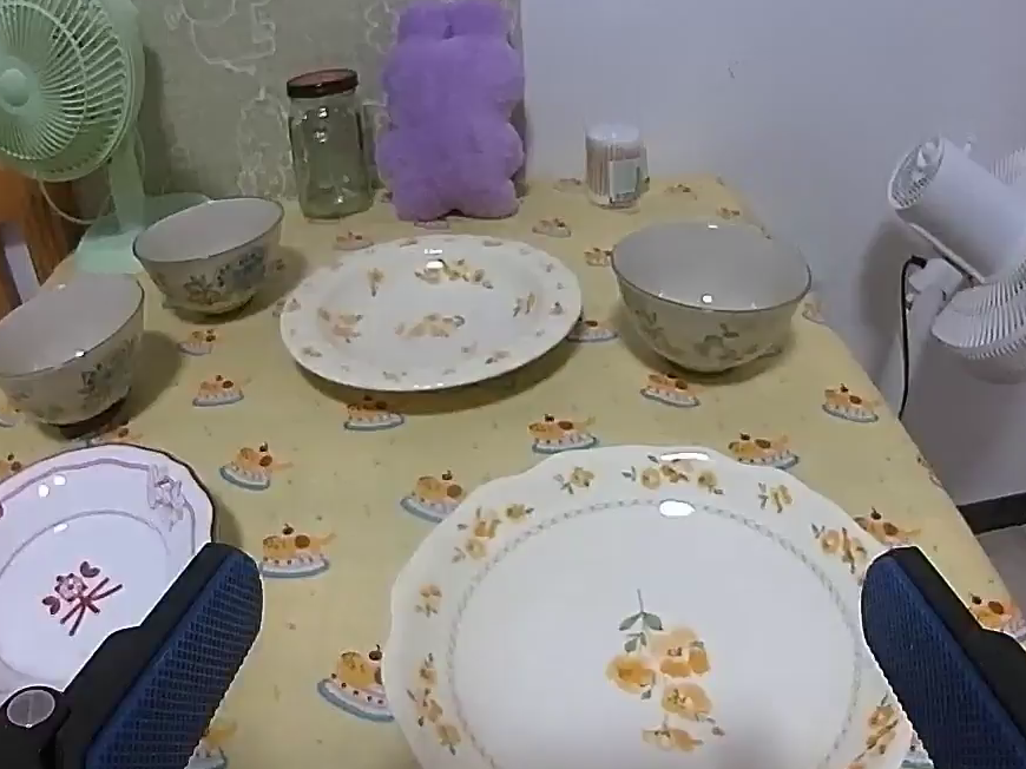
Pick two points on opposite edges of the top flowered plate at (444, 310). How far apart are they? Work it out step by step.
Actual size: about 20.0 cm
Edge pixels: (282, 333), (579, 291)
Apparent size = sqrt((579 - 282)^2 + (333 - 291)^2) = 300 px
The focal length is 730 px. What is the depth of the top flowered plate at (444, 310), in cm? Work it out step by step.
Depth = focal length * actual size / apparent size = 730 * 20.0 / 300 = 48.7 cm
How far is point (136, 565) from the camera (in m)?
0.311
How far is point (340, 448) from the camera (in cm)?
40.4
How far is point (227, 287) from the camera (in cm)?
49.6
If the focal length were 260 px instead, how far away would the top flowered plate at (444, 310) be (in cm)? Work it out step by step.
Depth = focal length * actual size / apparent size = 260 * 20.0 / 300 = 17.3 cm
